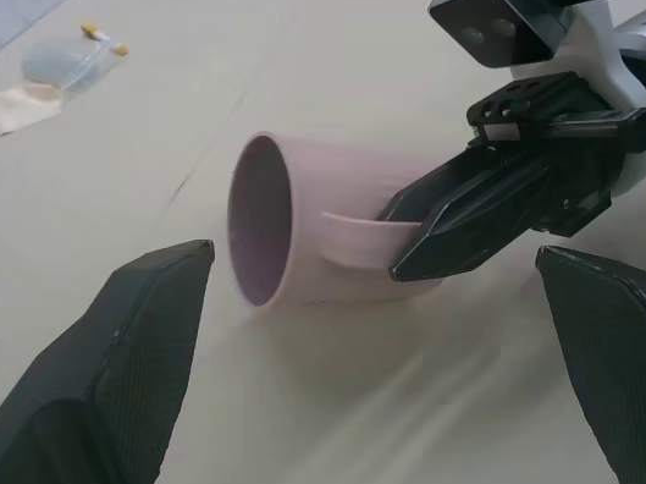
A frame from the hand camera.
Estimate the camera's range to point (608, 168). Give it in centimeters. 17.1 centimeters
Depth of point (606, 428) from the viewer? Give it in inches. 3.0 inches
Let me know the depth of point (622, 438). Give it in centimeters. 7.2 centimeters
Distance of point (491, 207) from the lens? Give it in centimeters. 16.3 centimeters
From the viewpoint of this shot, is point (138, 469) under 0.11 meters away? yes
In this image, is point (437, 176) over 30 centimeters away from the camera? no
